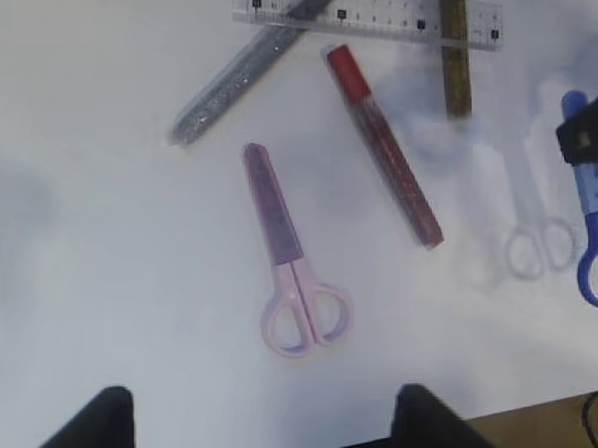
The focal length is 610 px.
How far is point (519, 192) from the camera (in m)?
0.39
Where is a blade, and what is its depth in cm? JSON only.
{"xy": [273, 214], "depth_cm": 34.5}
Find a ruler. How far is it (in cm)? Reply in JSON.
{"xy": [362, 11], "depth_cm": 35.6}
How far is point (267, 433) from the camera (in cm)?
34.6
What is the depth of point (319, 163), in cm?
35.7
